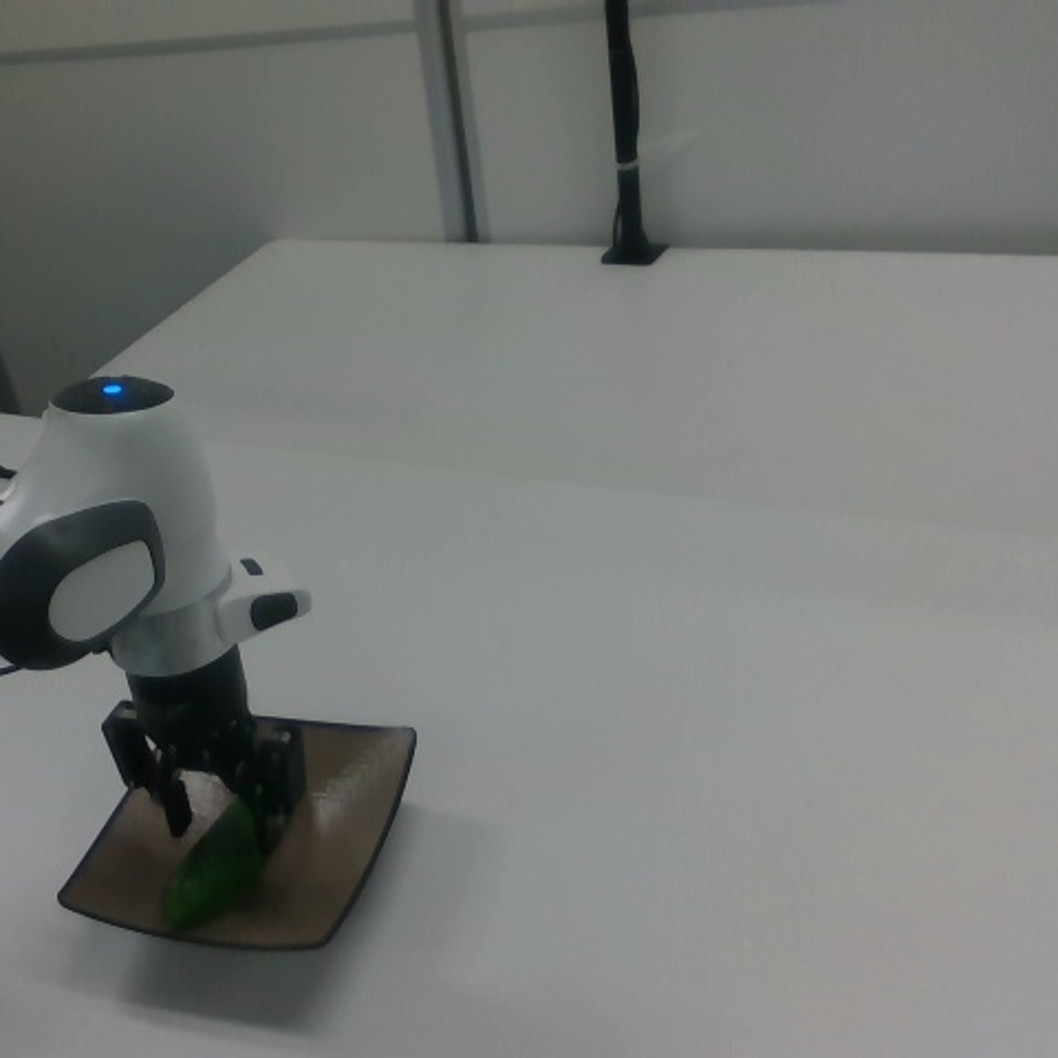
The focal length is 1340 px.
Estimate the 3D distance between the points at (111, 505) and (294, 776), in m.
0.249
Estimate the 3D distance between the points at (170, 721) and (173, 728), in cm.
0.5
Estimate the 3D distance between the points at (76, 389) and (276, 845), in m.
0.354
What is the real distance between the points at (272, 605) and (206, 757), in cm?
12.0
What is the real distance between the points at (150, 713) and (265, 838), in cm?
13.5
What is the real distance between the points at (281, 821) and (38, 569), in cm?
30.4
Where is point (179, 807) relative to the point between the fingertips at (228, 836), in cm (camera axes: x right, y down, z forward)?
-3.4, -2.0, -0.1
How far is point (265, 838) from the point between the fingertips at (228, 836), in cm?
4.3
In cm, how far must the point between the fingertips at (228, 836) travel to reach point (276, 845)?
4.4
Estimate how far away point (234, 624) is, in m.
0.827
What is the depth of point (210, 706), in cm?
84.7
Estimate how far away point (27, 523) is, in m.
0.709
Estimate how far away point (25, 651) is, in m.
0.717
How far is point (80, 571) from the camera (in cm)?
71.3
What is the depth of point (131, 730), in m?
0.918
